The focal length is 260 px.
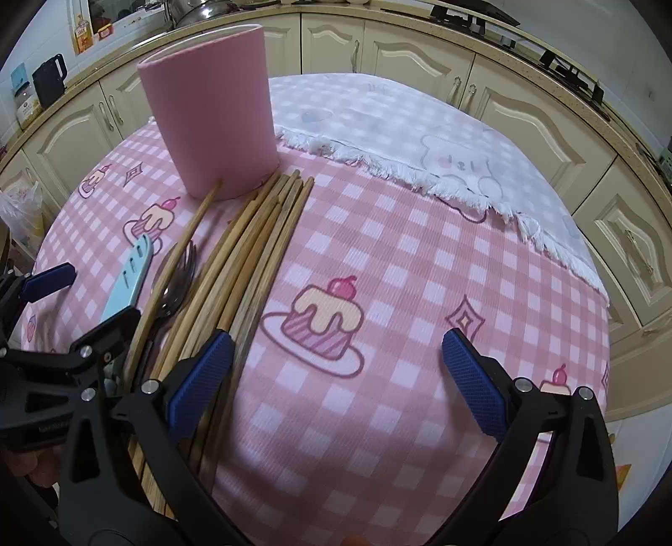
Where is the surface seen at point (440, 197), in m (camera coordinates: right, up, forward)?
(0.074, 0.044, 0.175)

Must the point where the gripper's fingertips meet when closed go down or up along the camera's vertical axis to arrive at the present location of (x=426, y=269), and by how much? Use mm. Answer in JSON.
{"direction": "up", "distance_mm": 31}

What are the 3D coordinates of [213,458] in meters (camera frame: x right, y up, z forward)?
(-0.059, -0.095, 0.085)

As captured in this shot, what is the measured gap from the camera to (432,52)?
0.500 meters

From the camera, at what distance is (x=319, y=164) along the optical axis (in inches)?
7.42

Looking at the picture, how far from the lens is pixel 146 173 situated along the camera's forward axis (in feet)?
0.610

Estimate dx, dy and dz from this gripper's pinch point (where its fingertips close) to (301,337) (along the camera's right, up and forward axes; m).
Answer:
(-0.019, -0.002, -0.007)

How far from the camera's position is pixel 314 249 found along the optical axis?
0.490ft

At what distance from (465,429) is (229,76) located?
0.716ft

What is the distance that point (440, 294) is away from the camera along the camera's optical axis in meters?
0.137

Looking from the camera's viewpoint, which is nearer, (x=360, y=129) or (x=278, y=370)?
(x=278, y=370)

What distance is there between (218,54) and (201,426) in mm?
182

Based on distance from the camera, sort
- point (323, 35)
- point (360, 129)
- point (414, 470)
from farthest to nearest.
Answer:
point (323, 35)
point (360, 129)
point (414, 470)

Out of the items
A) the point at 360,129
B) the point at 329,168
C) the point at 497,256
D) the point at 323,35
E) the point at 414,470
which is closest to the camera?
the point at 414,470

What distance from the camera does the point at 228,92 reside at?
0.110 metres

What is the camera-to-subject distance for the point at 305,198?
168 mm

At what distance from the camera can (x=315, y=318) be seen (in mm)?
128

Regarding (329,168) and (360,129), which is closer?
(329,168)

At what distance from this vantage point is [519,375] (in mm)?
111

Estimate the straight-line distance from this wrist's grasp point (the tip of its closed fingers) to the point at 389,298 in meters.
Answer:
0.031

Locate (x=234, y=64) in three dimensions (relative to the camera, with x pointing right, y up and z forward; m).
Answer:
(-0.054, 0.102, 0.100)

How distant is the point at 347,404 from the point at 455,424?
2.21 inches

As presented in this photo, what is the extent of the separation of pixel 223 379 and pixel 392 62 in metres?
0.870

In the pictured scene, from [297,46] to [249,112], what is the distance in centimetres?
113.2

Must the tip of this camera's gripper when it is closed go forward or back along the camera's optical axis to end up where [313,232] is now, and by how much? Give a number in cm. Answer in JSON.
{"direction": "forward", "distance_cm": 2.6}

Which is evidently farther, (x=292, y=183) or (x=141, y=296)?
(x=292, y=183)

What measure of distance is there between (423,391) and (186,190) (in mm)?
208
